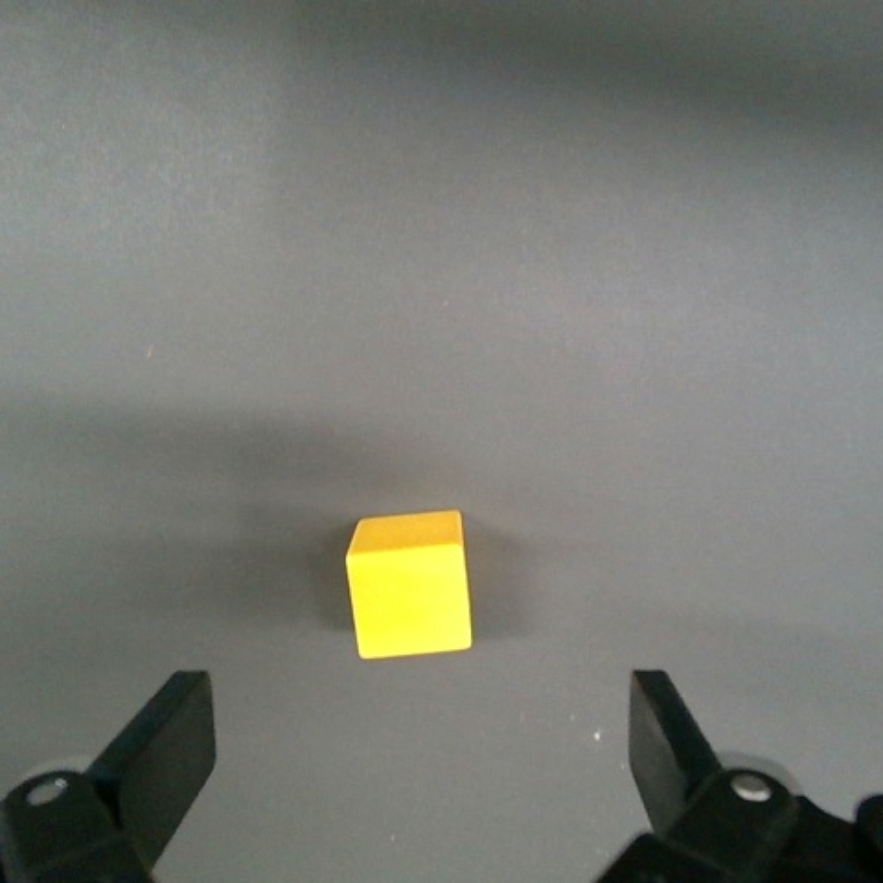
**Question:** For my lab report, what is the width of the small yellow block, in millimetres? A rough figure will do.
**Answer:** 51

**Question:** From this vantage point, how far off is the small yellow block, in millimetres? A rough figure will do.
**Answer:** 305

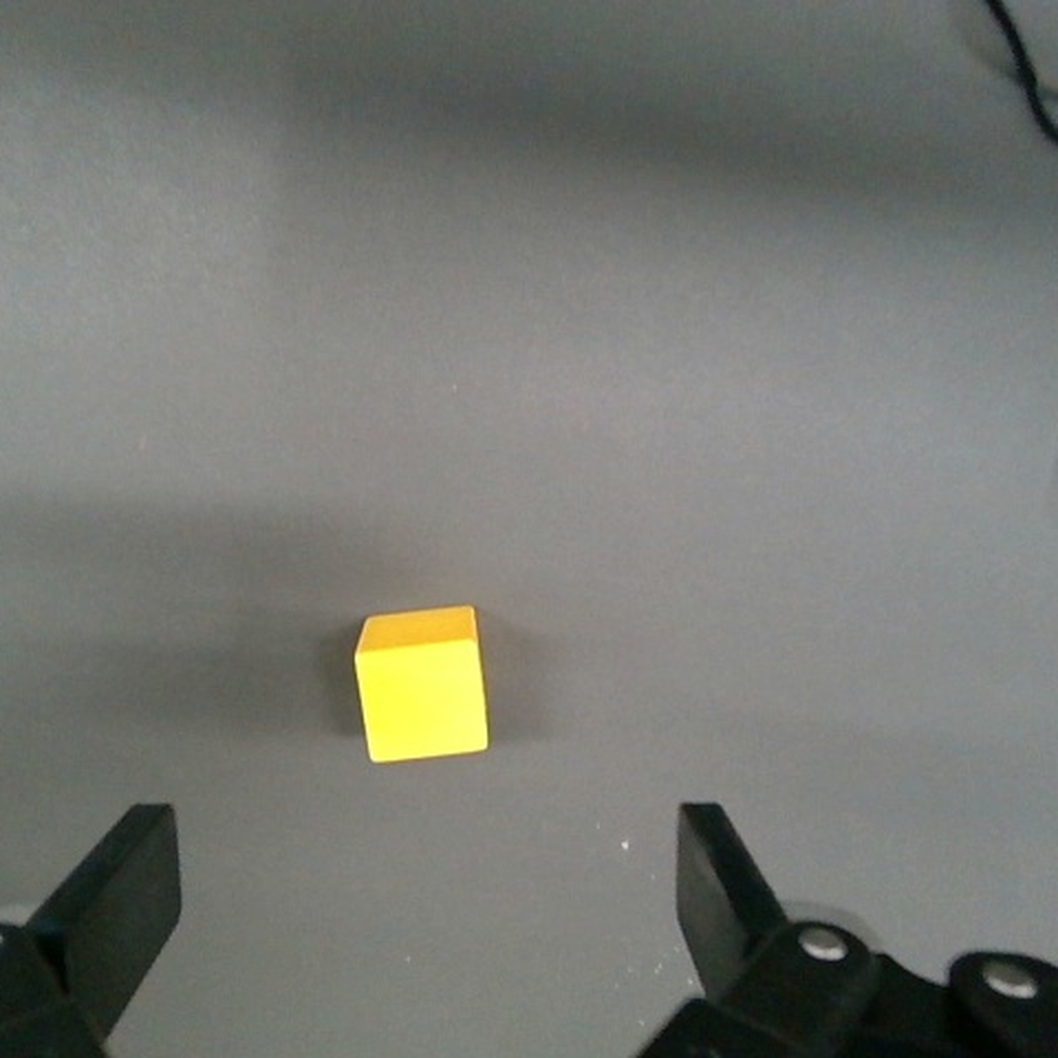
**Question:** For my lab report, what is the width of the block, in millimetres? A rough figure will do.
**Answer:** 52

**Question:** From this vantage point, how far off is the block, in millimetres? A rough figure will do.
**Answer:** 350

